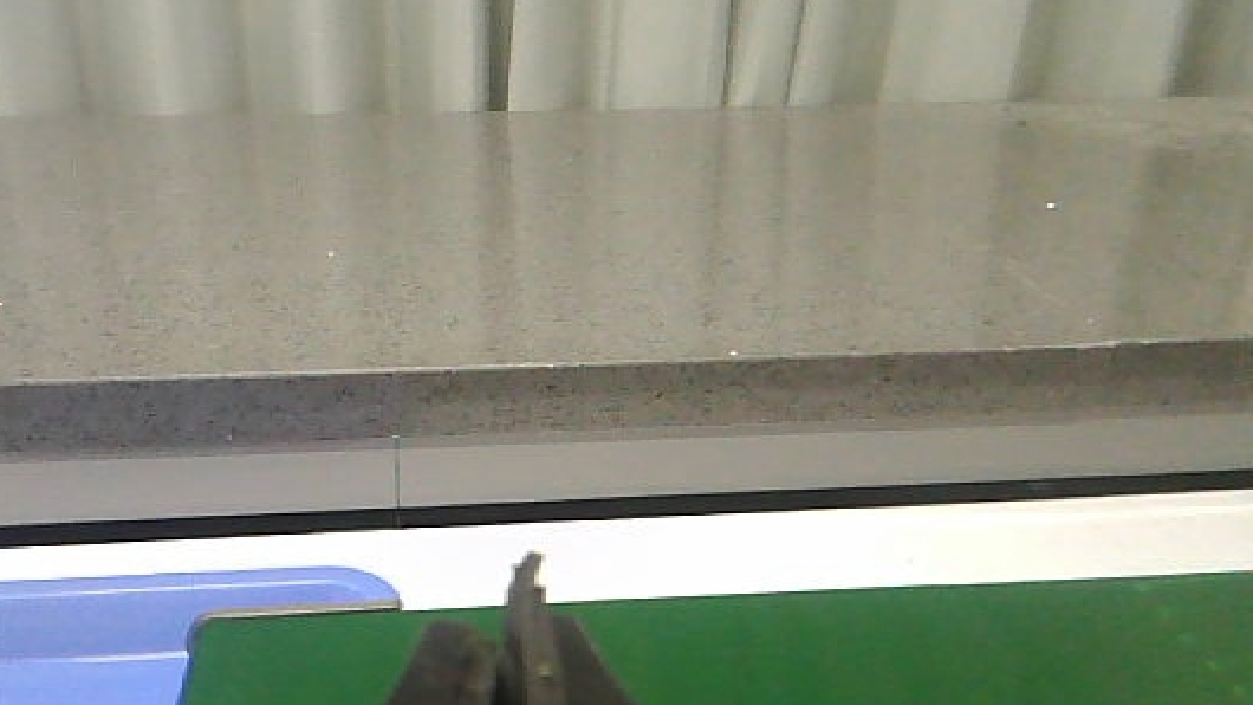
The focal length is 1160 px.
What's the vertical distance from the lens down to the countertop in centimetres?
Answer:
23.8
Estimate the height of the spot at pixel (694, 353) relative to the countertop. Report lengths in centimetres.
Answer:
0.0
